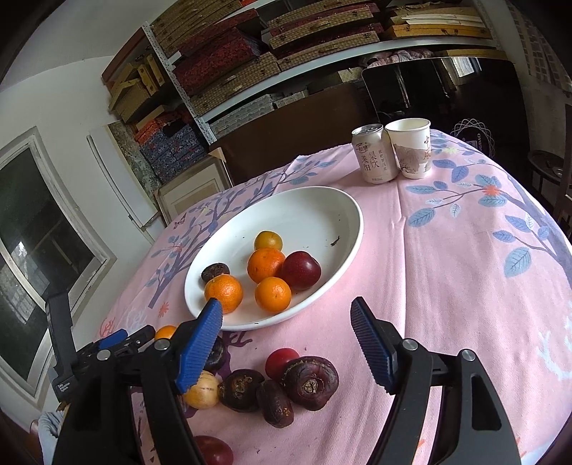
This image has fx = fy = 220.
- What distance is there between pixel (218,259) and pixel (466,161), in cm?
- 44.0 centimeters
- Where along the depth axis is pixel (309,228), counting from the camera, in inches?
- 12.4 inches
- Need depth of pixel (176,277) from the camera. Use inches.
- 15.3 inches
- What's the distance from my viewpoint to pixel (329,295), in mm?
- 218 millimeters
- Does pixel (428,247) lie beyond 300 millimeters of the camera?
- nope
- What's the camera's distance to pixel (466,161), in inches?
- 9.7 inches
